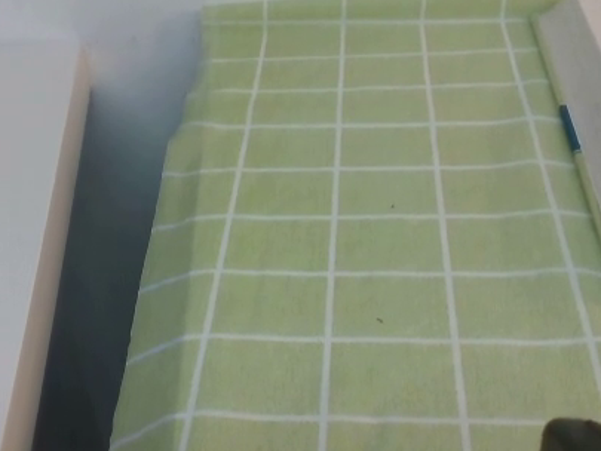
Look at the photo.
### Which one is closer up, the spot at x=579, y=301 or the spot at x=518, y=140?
spot at x=579, y=301

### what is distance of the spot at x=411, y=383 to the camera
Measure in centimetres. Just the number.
33.3

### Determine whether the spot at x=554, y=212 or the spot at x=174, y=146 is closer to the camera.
spot at x=554, y=212

